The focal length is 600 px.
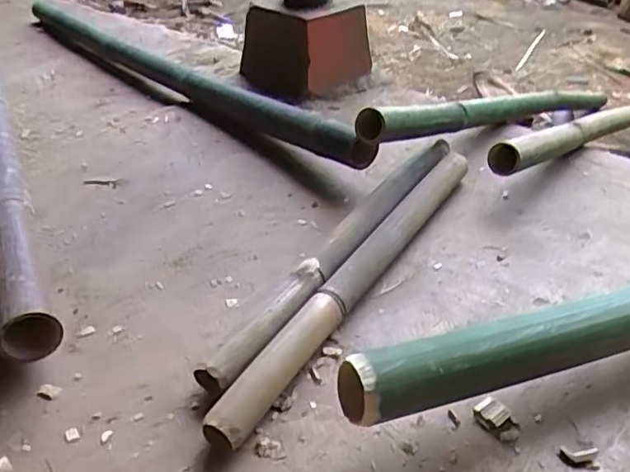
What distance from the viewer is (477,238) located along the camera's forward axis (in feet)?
2.735

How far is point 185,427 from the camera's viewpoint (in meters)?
0.624

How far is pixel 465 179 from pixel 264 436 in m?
0.514

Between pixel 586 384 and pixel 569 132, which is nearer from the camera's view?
pixel 586 384

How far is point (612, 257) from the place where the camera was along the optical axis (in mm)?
810

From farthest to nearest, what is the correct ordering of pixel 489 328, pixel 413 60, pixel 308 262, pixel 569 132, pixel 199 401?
pixel 413 60
pixel 569 132
pixel 308 262
pixel 199 401
pixel 489 328

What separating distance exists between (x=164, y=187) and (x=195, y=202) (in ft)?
0.286

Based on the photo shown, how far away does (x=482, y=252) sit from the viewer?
0.814 meters

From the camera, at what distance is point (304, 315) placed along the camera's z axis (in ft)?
2.212

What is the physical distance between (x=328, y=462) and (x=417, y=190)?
0.415 metres

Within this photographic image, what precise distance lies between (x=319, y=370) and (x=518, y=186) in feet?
1.490

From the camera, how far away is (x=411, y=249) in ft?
2.664

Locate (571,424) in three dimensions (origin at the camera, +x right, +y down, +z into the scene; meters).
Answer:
(0.263, 0.194, 0.617)

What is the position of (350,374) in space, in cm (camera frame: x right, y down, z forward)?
(3.2, 12.7, 55.3)

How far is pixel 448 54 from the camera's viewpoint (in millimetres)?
1586

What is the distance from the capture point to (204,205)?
3.014 feet

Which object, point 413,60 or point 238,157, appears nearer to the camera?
point 238,157

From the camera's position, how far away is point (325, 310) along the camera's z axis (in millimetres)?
680

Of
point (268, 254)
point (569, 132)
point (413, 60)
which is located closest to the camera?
point (268, 254)

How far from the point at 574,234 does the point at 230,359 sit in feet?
1.677

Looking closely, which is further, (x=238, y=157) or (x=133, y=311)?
(x=238, y=157)

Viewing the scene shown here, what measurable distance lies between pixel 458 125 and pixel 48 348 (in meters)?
0.643

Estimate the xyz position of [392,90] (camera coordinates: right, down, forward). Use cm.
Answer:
(14.7, -27.8, 114.7)
